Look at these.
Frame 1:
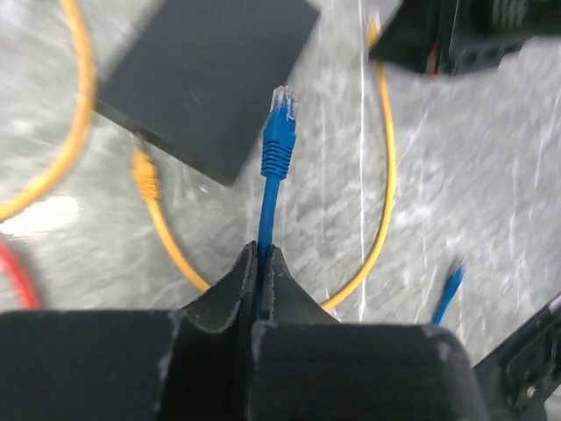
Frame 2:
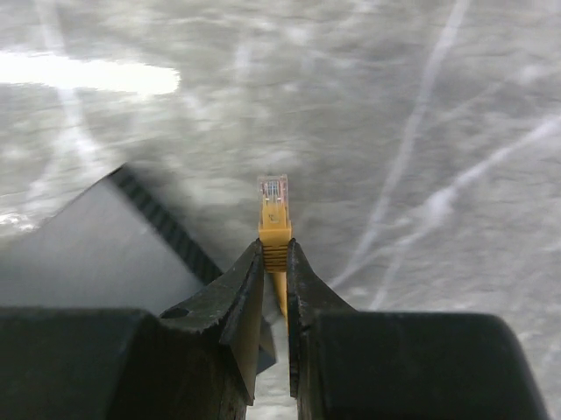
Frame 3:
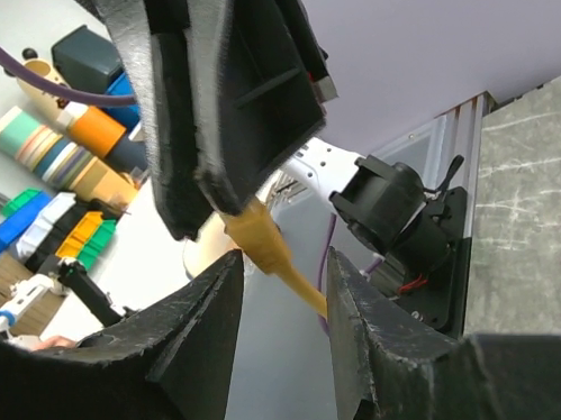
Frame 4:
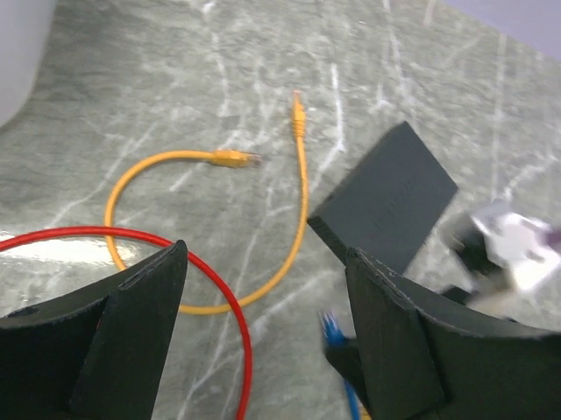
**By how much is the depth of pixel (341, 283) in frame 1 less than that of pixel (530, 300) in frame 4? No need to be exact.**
5 in.

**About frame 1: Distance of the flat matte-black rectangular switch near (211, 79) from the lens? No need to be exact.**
Roughly 9 in.

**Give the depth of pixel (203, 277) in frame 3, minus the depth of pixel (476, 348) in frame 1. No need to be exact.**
-9 in.

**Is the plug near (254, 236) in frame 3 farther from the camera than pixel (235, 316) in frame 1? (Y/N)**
Y.

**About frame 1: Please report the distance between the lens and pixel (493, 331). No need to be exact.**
Roughly 14 in.

